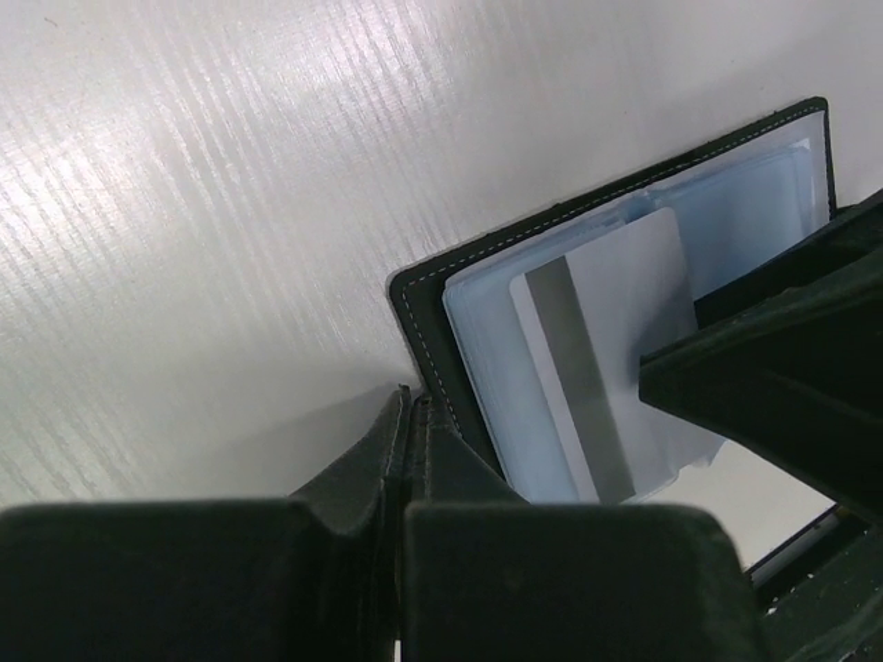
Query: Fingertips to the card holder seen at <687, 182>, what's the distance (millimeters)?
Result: 102 mm
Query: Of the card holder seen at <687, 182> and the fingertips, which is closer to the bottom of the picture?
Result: the fingertips
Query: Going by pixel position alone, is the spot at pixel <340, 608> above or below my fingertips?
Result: below
